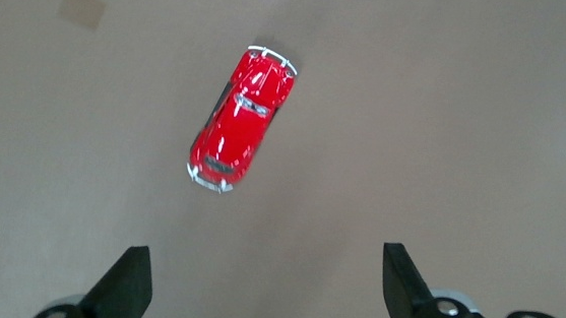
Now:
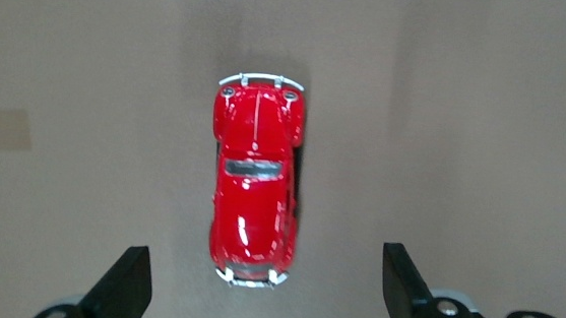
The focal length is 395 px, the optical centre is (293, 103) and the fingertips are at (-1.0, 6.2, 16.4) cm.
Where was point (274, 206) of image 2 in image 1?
[249, 137]
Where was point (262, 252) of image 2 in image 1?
[226, 162]
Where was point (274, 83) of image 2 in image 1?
[281, 63]
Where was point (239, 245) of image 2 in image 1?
[214, 149]
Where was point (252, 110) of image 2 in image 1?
[263, 73]
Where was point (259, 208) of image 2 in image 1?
[238, 134]
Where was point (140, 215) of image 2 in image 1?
[150, 108]
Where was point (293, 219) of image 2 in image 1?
[257, 149]
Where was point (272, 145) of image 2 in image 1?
[268, 97]
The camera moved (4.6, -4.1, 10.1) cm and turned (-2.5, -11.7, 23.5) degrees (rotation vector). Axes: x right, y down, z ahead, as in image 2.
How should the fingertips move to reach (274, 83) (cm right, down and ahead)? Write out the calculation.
Same point in image 1: (281, 63)
Lens distortion: small
Without the rotation = (281, 63) rotated by (2.5, 11.7, -23.5) degrees = (341, 37)
Disparity in x = 341 - 274 = 67 px
Pixels from centre = 341 - 293 = 48 px
Depth = (focal length × move right - pixels from centre × move ahead) / disparity = (395 × 4.6 - 48 × 10.1) / 67 = (1817 - 484.8) / 67 = 1332.2 / 67 = 19.9 cm
Right of the camera = (x - centre x) × depth / focal length = (274 - 293) × 19.9 / 395 = -1.0 cm
Down from the camera = (y - centre y) × depth / focal length = (83 - 103) × 19.9 / 395 = -1.0 cm
Offset = (right, down, depth) - fingertips = (-1.0, -1.0, 19.9) - (-1.0, 6.2, 16.4) = (0.0, -7.2, 3.5) cm
Between the fingers? no
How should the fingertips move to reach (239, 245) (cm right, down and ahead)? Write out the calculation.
Same point in image 1: (214, 149)
Lens distortion: small
Without the rotation = (214, 149) rotated by (2.5, 11.7, -23.5) degrees = (314, 142)
Disparity in y = 142 - 245 = -103 px
Pixels from centre = 142 - 103 = 39 px
Depth = (focal length × move down - pixels from centre × move ahead) / disparity = (395 × (-4.1) - 39 × 10.1) / (-103) = (-1619.5 - 393.9) / (-103) = -2013.4 / (-103) = 19.5 cm
Right of the camera = (x - centre x) × depth / focal length = (239 - 293) × 19.5 / 395 = -2.7 cm
Down from the camera = (y - centre y) × depth / focal length = (245 - 103) × 19.5 / 395 = 7.0 cm
Offset = (right, down, depth) - fingertips = (-2.7, 7.0, 19.5) - (-1.0, 6.2, 16.4) = (-1.7, 0.8, 3.1) cm
Between the fingers? no
